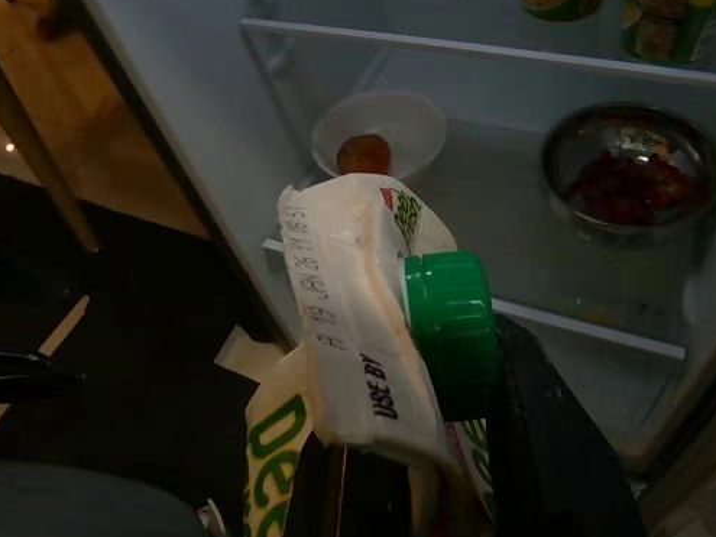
the spot at pixel (x=605, y=23) distance from lens	16.9 in
farthest of the spot at pixel (x=473, y=324) and the spot at pixel (x=551, y=144)	the spot at pixel (x=551, y=144)
measured distance the spot at pixel (x=473, y=324) to the spot at pixel (x=343, y=322)	0.8 in
the spot at pixel (x=343, y=322) depth value	3.0 in
the green cap at (x=447, y=332) depth from viewpoint	3.2 in
